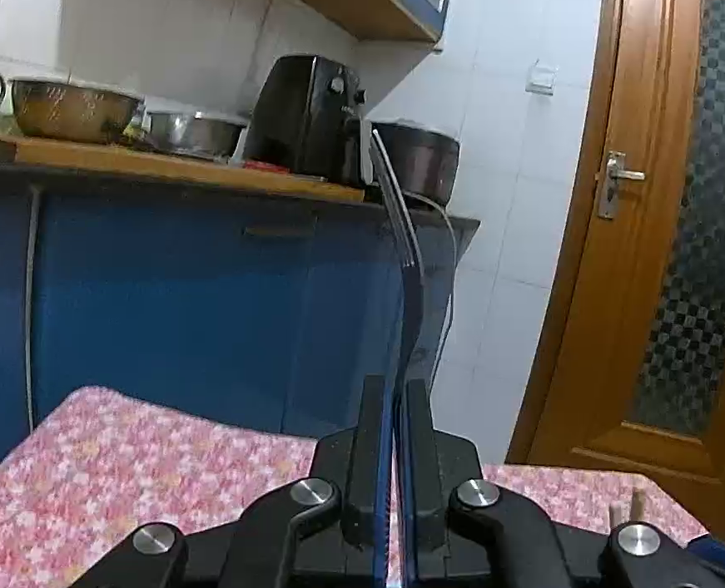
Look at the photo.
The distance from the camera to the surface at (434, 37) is 142.5 cm.
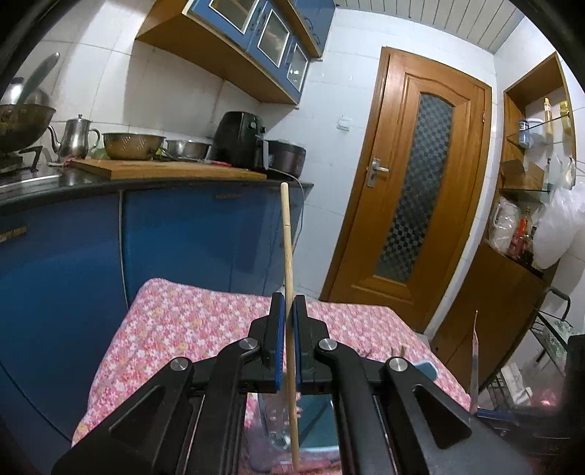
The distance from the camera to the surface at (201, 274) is 66.8 cm.
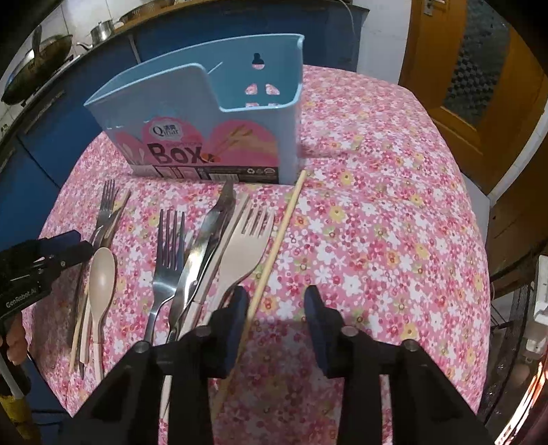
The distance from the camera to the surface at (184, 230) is 15.3 cm.
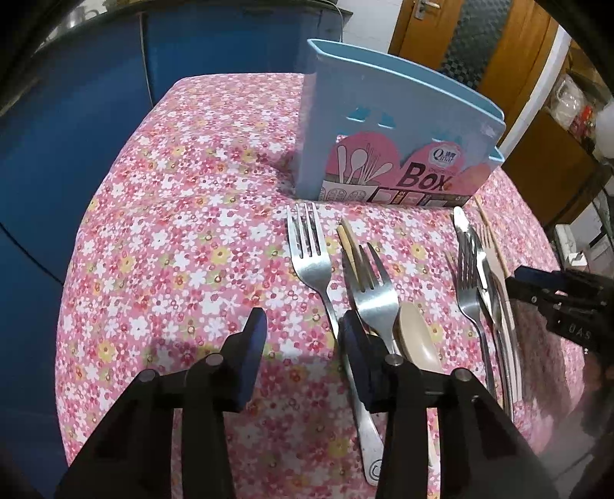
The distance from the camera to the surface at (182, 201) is 15.6 cm.
